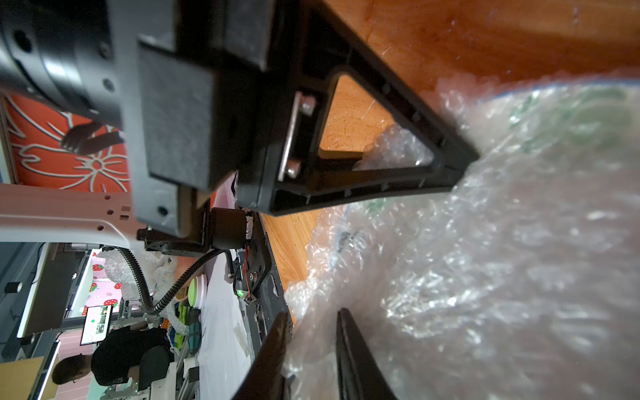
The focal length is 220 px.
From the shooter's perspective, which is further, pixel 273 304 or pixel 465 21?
pixel 273 304

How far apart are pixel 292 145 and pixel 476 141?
0.256 ft

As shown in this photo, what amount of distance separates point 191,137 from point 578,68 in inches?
5.76

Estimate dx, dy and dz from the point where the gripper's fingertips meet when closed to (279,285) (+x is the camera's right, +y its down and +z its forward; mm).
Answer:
(-46, 57, 197)

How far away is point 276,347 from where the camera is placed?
0.240ft

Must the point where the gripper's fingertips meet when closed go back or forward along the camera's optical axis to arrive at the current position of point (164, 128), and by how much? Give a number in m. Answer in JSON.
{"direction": "back", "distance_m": 0.036}

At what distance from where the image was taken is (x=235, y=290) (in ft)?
1.28

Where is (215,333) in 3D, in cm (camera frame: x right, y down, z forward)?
(-22.6, 29.4, 51.7)

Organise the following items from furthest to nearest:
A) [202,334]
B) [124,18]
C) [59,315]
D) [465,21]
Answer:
[59,315], [202,334], [465,21], [124,18]

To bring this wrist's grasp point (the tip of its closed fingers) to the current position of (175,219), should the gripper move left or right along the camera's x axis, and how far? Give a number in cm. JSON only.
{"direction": "left", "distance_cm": 4.7}

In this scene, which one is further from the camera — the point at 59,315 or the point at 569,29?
the point at 59,315

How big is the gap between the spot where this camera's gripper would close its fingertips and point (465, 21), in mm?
177

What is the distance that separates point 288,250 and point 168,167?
0.740 feet

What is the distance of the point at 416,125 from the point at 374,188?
1.14 inches

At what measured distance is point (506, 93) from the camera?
0.286ft

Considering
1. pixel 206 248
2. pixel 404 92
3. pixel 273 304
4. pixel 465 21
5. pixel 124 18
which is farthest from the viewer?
pixel 206 248

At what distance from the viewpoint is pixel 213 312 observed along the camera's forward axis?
54.7 cm

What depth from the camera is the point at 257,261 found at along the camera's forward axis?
33.7 cm

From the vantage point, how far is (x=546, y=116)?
0.08m

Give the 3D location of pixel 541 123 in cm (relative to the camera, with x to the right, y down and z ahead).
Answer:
(8.0, -2.4, 7.9)

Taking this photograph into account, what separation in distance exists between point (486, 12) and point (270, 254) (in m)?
0.31

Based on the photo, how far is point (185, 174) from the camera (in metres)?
0.07

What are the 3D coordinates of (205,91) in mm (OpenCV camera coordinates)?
(-27, -24, 55)

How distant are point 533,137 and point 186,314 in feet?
2.79

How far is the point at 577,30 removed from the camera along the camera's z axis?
93 millimetres

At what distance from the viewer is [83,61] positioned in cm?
7.8

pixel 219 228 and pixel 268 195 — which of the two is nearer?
pixel 268 195
